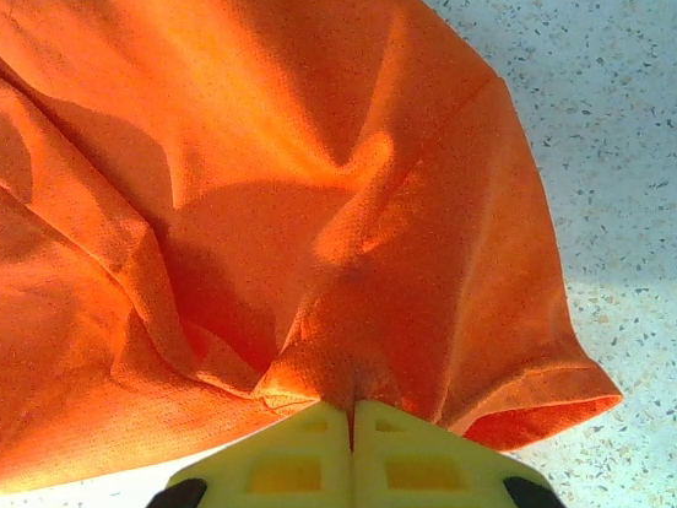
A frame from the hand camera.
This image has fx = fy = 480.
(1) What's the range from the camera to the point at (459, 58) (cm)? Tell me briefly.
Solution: Around 17 centimeters.
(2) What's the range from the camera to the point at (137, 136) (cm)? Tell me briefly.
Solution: Around 22 centimeters.
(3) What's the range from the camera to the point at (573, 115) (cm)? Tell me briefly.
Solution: Around 21 centimeters.
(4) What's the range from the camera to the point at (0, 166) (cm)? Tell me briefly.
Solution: Around 22 centimeters.
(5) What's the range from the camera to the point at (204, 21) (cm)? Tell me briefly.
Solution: Around 19 centimeters.
